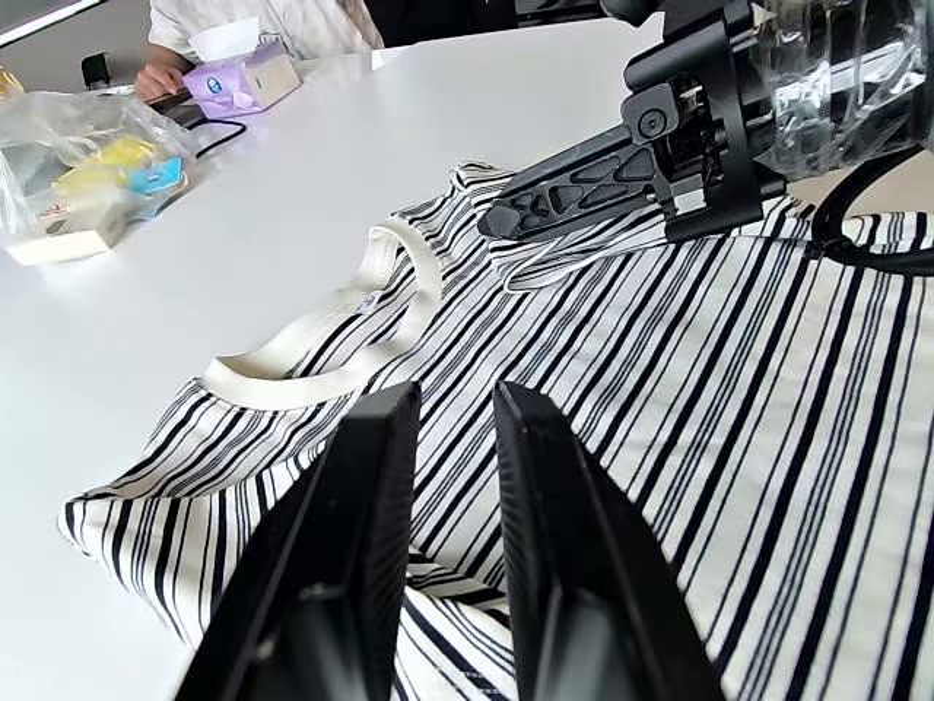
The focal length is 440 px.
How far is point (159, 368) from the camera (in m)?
0.283
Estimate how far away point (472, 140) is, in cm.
39.1
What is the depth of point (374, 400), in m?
0.087
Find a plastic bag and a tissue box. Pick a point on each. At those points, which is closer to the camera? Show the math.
Plastic bag: at (82, 156), depth ≈ 45.8 cm
Tissue box: at (248, 83), depth ≈ 61.5 cm
Depths: 45.8 < 61.5
Closer to the camera: plastic bag
